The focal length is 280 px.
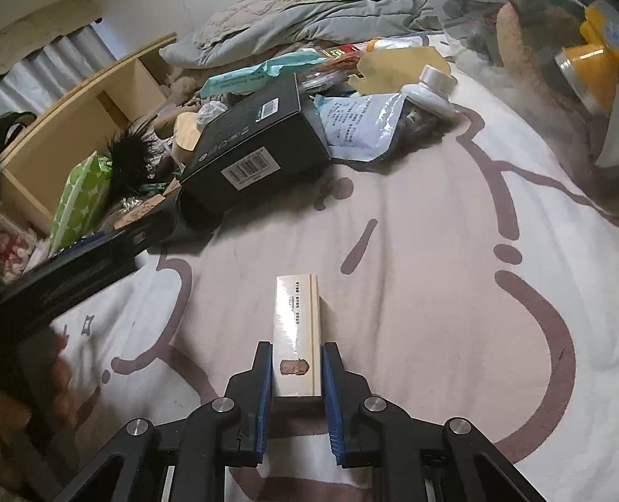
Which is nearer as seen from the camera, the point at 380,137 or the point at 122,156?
the point at 380,137

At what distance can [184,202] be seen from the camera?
19.8cm

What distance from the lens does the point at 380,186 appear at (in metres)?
0.175

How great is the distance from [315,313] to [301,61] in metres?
0.289

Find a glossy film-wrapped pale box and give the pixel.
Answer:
(298, 322)

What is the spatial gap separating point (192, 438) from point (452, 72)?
40.3 centimetres

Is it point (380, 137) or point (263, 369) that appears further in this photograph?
point (380, 137)

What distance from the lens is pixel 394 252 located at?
0.451 ft

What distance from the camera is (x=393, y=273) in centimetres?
13.0

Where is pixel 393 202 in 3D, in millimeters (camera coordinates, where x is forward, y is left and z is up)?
(161, -50, 29)

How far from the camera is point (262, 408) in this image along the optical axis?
0.075m

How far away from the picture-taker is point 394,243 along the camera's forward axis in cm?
14.1

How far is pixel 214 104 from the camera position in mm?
301

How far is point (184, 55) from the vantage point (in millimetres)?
663

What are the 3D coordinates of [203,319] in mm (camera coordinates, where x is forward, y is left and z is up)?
(159, 64, -41)

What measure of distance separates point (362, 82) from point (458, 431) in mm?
274

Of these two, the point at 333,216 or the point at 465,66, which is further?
the point at 465,66

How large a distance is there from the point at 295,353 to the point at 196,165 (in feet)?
0.491
